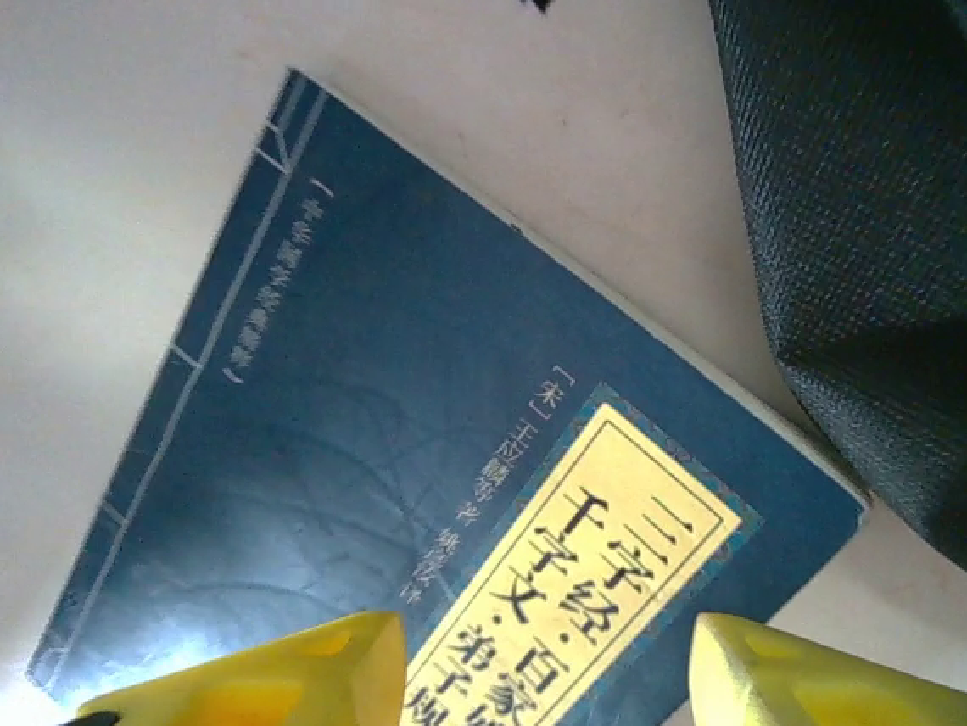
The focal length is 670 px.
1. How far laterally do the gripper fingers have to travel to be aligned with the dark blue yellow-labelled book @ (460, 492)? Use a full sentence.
The lateral move that lines the hand up with the dark blue yellow-labelled book @ (460, 492) is 17 millimetres to the left.
